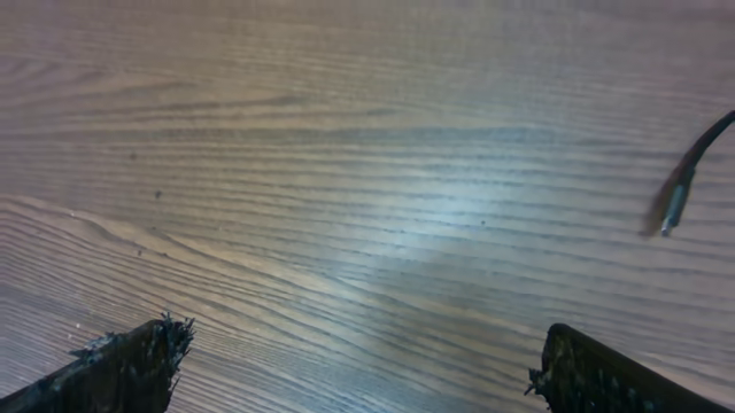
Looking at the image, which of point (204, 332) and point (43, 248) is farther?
point (43, 248)

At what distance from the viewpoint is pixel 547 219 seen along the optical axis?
8.86 inches

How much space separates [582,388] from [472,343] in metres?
0.153

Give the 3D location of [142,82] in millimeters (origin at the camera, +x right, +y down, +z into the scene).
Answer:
(-182, -101, 304)

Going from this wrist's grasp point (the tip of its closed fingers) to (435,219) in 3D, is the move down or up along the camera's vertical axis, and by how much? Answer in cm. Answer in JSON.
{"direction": "up", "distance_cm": 2.5}

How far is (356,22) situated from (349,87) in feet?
0.165

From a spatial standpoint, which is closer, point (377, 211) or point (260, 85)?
point (377, 211)

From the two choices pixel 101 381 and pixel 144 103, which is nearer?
pixel 101 381

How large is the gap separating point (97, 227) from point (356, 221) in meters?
0.212

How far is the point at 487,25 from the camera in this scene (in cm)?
25.0

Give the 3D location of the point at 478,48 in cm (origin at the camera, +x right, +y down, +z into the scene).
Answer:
(7.6, -10.4, 24.9)

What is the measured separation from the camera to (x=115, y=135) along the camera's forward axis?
11.88 inches

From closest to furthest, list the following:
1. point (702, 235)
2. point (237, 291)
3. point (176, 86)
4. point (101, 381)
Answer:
point (101, 381) < point (702, 235) < point (237, 291) < point (176, 86)

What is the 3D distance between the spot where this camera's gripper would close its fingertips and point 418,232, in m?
0.151

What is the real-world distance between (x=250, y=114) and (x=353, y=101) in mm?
79

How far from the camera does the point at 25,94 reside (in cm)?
32.9

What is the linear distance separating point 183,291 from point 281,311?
0.078m

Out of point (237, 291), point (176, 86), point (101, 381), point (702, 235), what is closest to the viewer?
point (101, 381)

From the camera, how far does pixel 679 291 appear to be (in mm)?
205

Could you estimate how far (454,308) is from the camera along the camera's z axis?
0.229 metres

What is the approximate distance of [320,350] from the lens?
0.796 feet

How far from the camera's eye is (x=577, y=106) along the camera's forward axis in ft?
0.756

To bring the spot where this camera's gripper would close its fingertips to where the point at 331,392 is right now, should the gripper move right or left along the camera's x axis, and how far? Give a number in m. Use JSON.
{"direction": "left", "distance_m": 0.021}

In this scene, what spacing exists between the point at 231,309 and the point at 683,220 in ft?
0.939

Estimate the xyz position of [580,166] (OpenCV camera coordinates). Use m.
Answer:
(0.131, -0.023, 0.225)

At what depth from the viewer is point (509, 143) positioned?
0.774ft

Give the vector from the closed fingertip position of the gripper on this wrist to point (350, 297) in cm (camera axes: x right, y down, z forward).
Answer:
(-0.9, 2.6, 14.9)
